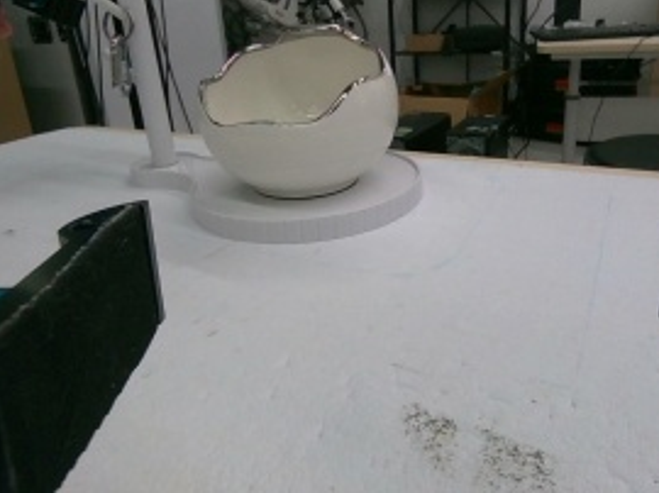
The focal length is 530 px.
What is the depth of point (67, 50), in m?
2.14
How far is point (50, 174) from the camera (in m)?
0.50
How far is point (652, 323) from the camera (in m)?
0.22
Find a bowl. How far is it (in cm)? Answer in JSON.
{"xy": [298, 98], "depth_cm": 40.2}
